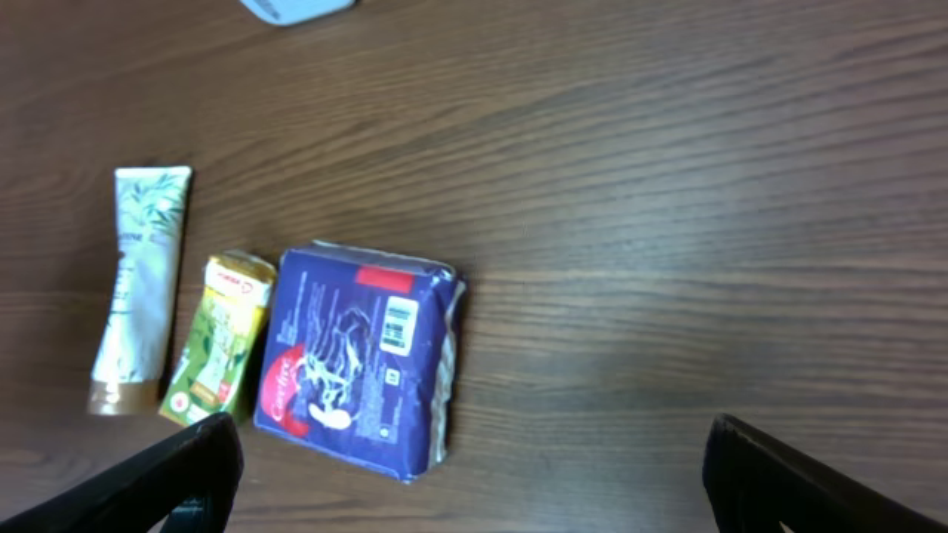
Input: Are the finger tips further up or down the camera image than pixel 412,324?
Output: down
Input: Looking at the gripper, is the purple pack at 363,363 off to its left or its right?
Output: left
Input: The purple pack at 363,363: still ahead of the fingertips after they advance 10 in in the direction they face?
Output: no
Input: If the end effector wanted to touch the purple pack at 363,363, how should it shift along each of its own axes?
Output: 2.6 in left; 4.1 in down; 6.6 in forward
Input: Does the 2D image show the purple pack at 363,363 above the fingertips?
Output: yes
